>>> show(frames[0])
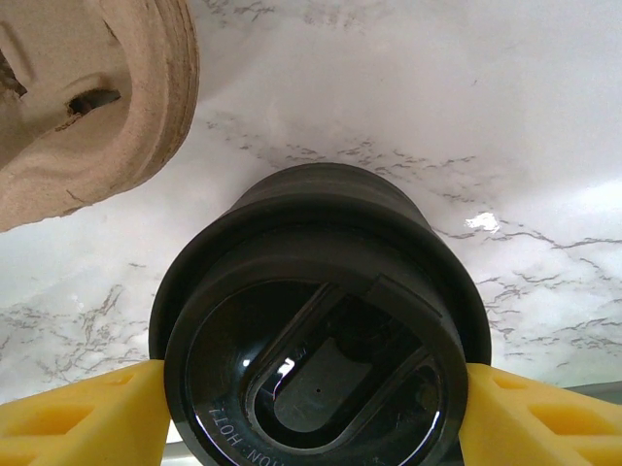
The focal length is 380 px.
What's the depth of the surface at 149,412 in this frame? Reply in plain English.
That's 8.1 cm.
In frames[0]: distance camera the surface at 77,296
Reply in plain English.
I'd say 18.5 cm.
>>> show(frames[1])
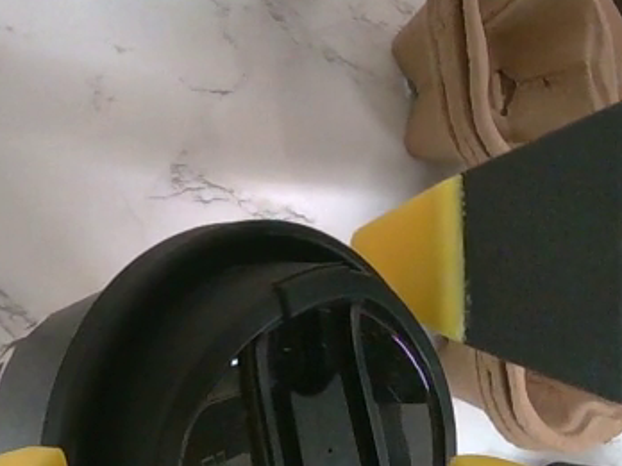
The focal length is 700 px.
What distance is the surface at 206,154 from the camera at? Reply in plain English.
The surface at 206,154 sits about 26.0 cm away.
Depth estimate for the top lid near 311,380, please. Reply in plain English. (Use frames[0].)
It's 9.2 cm away.
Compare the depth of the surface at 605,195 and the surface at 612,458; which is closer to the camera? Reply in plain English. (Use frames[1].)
Pretty sure it's the surface at 605,195.
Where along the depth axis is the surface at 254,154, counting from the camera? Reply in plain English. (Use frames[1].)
Its depth is about 27.4 cm.
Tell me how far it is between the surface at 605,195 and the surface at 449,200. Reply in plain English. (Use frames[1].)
Close to 2.9 cm.
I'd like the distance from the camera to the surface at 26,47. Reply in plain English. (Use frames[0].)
Around 12.9 cm.
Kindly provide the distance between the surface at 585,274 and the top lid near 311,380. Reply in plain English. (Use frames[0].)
12.6 cm
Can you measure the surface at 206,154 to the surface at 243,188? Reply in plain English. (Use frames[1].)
The distance is about 2.0 cm.
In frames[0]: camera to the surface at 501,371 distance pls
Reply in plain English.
Close to 8.4 cm.
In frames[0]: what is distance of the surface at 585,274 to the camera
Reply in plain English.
Looks like 15.2 cm.
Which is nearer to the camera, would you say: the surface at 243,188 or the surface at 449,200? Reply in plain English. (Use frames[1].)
The surface at 449,200 sits closer.
